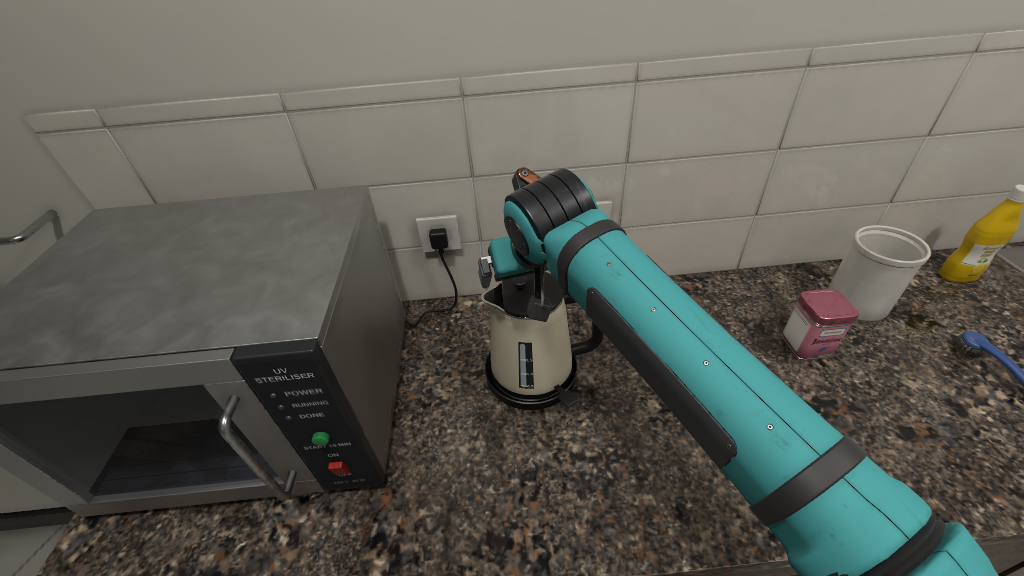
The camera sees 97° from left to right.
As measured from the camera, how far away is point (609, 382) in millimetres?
877

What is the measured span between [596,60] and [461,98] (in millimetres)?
238

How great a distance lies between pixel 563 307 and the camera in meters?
0.762

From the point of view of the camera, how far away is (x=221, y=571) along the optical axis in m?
0.666

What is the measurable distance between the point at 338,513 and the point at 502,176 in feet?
2.139

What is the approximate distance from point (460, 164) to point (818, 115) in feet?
2.242

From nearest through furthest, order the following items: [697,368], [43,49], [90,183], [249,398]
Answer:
1. [697,368]
2. [249,398]
3. [43,49]
4. [90,183]

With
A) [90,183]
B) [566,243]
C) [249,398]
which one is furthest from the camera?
[90,183]

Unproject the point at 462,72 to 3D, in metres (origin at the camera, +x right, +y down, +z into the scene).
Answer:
(-0.083, -0.362, 0.765)

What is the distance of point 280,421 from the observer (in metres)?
0.598

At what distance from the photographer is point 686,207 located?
972 millimetres

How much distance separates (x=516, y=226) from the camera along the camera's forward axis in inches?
18.12

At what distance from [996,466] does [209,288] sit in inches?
47.50

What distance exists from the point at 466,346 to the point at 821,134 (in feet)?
2.695

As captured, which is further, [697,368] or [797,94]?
[797,94]

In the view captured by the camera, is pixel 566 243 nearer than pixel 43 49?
Yes

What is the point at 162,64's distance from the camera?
2.367ft

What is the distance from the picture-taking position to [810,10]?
745mm

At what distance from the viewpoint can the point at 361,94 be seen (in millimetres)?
770

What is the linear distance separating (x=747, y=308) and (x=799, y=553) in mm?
796

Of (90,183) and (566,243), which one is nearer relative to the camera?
(566,243)

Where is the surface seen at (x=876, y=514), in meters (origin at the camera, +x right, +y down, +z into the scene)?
(0.211, 0.131, 0.263)

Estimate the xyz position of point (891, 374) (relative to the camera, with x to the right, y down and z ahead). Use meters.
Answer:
(0.712, 0.162, 0.854)
